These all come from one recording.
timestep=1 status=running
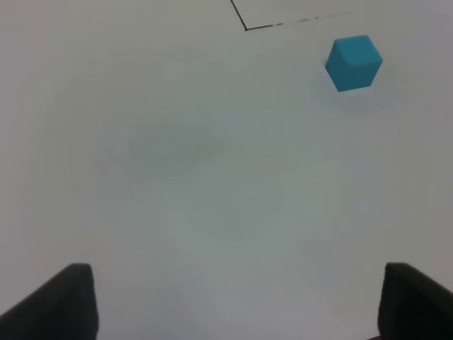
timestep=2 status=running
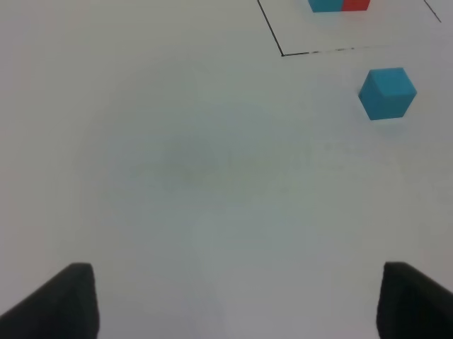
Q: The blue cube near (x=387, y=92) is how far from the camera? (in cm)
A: 44.4
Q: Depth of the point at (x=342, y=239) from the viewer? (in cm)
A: 38.1
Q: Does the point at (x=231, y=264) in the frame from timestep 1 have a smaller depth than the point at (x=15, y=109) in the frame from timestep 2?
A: Yes.
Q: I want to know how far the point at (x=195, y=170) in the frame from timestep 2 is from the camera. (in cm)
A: 40.6
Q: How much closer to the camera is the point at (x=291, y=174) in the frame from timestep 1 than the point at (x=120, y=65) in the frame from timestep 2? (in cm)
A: 7.4
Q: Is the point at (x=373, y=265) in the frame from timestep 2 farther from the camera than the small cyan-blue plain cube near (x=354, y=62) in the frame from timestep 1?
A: No.
